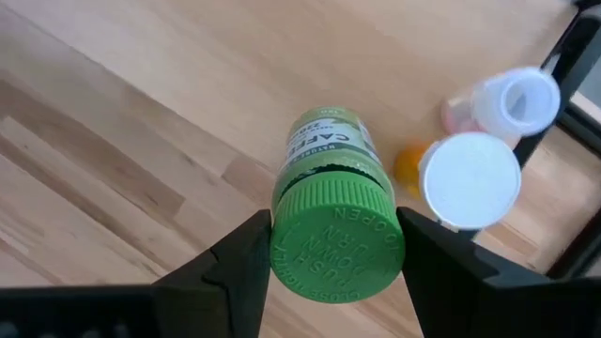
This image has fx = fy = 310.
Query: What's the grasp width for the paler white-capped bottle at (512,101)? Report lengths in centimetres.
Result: ~3.3 centimetres
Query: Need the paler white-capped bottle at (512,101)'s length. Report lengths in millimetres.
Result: ~66 millimetres
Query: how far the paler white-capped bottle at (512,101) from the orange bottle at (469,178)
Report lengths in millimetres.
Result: ~43 millimetres
